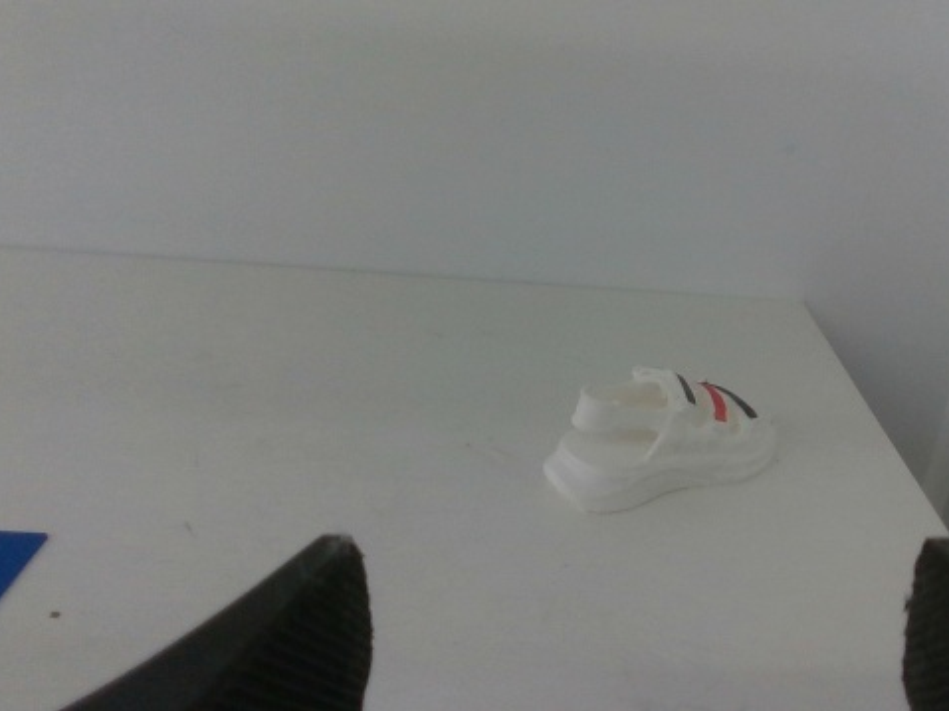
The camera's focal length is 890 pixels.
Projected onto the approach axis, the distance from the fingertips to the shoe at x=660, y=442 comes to 27.0 cm.
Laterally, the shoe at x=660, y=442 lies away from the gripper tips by 2.4 cm to the right.
